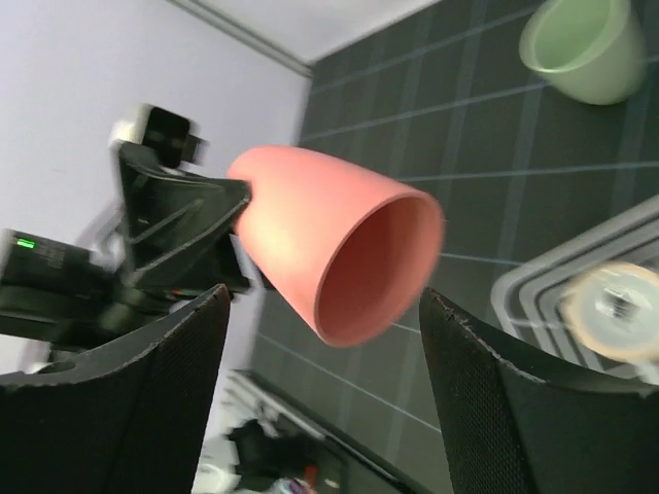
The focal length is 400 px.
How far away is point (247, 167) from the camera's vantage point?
210mm

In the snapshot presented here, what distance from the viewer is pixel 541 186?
454 mm

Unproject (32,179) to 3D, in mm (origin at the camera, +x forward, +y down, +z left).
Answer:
(668, -112, 500)

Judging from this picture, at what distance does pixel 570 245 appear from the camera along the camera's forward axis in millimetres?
417

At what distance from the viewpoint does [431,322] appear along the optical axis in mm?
133

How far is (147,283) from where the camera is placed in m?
0.22

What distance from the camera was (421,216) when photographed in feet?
0.64

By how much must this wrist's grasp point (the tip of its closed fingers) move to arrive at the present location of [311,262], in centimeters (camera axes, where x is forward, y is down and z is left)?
(0.9, -1.2, 0.5)

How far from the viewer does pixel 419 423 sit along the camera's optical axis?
0.52 metres

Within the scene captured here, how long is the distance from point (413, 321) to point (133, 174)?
1.367 ft

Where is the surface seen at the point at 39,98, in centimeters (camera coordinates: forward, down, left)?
(66.6, -24.8, 48.6)

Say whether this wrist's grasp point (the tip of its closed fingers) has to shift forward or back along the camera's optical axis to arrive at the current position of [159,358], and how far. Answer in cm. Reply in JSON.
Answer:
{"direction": "back", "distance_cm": 6.0}

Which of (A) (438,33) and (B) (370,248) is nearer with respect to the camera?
(B) (370,248)

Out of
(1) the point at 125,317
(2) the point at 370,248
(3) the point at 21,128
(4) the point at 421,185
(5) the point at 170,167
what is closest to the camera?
(2) the point at 370,248

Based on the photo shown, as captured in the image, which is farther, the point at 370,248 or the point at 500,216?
the point at 500,216

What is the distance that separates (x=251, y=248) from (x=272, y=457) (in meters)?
0.50

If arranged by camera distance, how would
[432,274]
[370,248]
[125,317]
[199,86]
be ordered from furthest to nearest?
[199,86]
[432,274]
[125,317]
[370,248]

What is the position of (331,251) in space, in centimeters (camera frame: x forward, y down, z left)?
(15.3, 0.2, 0.0)

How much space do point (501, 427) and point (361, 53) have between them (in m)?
0.81

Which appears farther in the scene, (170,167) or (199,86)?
(199,86)

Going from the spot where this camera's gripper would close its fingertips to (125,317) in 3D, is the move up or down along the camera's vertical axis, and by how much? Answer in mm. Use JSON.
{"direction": "down", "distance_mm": 33}

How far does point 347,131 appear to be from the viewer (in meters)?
0.76

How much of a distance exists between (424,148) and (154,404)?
0.57m

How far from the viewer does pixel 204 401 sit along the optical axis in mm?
122

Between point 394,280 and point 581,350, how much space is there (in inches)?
11.20

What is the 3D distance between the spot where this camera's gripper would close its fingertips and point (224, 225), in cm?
7.6

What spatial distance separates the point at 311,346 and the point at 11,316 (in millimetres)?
503
